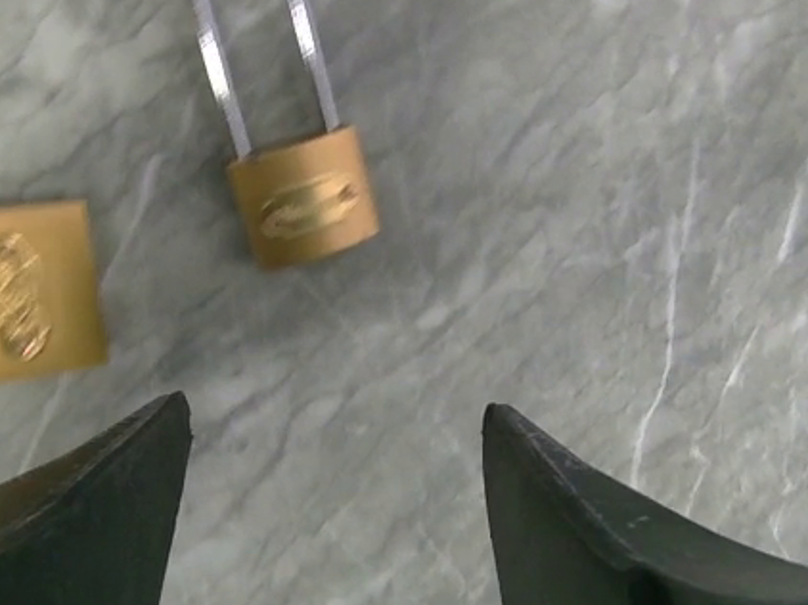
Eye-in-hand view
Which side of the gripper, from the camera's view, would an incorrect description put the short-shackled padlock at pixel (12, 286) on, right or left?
Right
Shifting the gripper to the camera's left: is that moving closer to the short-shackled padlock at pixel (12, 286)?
Yes
